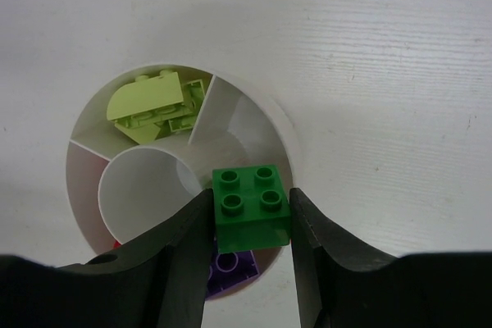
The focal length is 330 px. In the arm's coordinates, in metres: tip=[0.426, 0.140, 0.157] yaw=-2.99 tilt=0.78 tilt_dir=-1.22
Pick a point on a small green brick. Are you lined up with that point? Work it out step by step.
Small green brick: pixel (250, 201)
Going straight down, the gripper lands at: (252, 195)
Gap right in the image ≈ 0.002 m
Gap up in the image ≈ 0.000 m
Image right, in the arm's axes = (cos(yaw), sin(yaw)) = (cos(-2.99), sin(-2.99)) = (-0.989, -0.151)
Image up, in the arm's axes = (-sin(yaw), cos(yaw)) = (0.151, -0.989)
Move = gap right · image right + gap up · image up = 0.002 · (-0.989, -0.151) + 0.000 · (0.151, -0.989) = (-0.002, 0.000) m
Target = tip + move = (0.426, 0.140) + (-0.002, 0.000) = (0.424, 0.140) m
Length of the move = √((-0.002)² + 0.000²) = 0.002 m
Lined up (within 0.02 m)? 0.002 < 0.02, so yes
